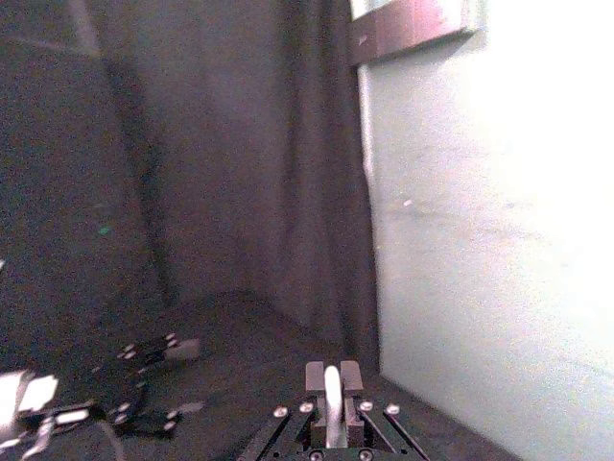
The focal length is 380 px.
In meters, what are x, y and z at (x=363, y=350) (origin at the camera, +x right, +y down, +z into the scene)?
(0.142, 0.300, 0.949)

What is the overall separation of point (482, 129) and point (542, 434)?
0.557 meters

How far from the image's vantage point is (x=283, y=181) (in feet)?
2.829

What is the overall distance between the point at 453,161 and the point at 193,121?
1.705 feet

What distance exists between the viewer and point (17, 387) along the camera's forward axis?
32.9 cm

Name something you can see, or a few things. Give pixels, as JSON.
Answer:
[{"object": "spoon handle", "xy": [332, 396]}]

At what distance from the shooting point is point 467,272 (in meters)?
0.731

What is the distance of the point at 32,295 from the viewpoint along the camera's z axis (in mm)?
707

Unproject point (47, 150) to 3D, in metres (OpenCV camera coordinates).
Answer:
(-0.462, -0.144, 0.668)

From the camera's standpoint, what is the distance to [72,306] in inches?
29.25

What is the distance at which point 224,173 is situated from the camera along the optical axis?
2.698 ft

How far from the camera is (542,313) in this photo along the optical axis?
2.069ft

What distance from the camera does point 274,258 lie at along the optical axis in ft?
2.957

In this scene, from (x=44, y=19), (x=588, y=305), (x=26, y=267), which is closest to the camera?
(x=588, y=305)

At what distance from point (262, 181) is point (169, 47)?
31.9cm

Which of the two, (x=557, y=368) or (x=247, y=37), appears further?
(x=247, y=37)

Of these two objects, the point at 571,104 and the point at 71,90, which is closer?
the point at 571,104

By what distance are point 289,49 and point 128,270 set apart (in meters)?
0.574
